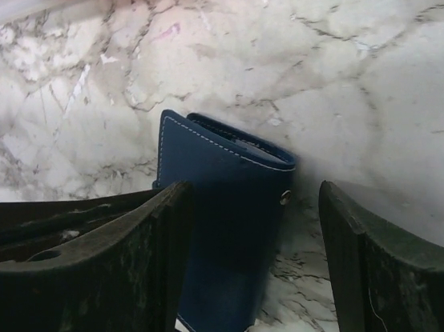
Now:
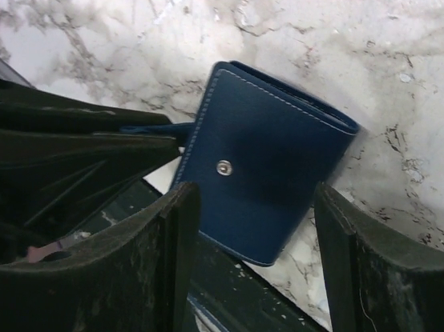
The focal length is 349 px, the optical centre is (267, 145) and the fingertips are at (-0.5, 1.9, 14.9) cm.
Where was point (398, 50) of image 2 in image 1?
[262, 97]
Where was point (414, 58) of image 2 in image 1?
[277, 102]
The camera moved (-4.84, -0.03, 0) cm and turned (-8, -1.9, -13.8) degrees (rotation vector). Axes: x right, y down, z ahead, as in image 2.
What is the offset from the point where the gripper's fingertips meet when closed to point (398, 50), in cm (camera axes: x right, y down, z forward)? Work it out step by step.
Same point in image 1: (262, 97)
Lens distortion: small
Corrected for the turn = (262, 97) rotated by (8, 1.9, 13.8) degrees = (291, 48)
Disparity in x = 291 − 398 = -107 px
Pixels from centre = 291 − 267 = 24 px
Depth = (focal length × move right − pixels from centre × move ahead) / disparity = (349 × (-4.84) − 24 × 0) / (-107) = (-1689.16 − 0) / (-107) = -1689.16 / (-107) = 15.8 cm
Right of the camera = (x − centre x) × depth / focal length = (398 − 267) × 15.8 / 349 = 5.9 cm
Down from the camera = (y − centre y) × depth / focal length = (50 − 145) × 15.8 / 349 = -4.3 cm
From the fingertips = (right, down, depth) − fingertips = (5.9, -4.3, 15.8) − (-0.5, 1.9, 14.9) = (6.4, -6.2, 0.9) cm
Would the fingertips close on that exact spot? no
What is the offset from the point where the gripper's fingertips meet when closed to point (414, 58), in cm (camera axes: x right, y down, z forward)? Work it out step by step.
Same point in image 1: (277, 102)
Lens distortion: small
Corrected for the turn = (277, 102) rotated by (8, 1.9, 13.8) degrees = (305, 57)
Disparity in x = 305 − 414 = -109 px
Pixels from centre = 305 − 267 = 38 px
Depth = (focal length × move right − pixels from centre × move ahead) / disparity = (349 × (-4.84) − 38 × 0) / (-109) = (-1689.16 − 0) / (-109) = -1689.16 / (-109) = 15.5 cm
Right of the camera = (x − centre x) × depth / focal length = (414 − 267) × 15.5 / 349 = 6.5 cm
Down from the camera = (y − centre y) × depth / focal length = (58 − 145) × 15.5 / 349 = -3.9 cm
From the fingertips = (right, down, depth) − fingertips = (6.5, -3.9, 15.5) − (-0.5, 1.9, 14.9) = (7.0, -5.8, 0.6) cm
Would the fingertips close on that exact spot? no
